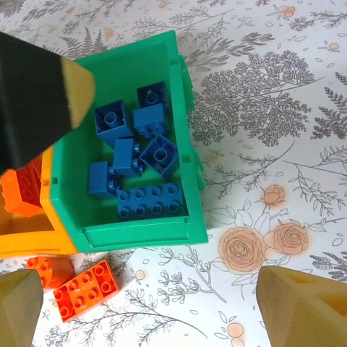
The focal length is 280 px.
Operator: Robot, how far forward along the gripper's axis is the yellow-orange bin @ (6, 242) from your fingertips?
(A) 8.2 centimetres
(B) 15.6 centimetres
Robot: (B) 15.6 centimetres
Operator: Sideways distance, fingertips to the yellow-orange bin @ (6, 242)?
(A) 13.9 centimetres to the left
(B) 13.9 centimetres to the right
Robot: (A) 13.9 centimetres to the left
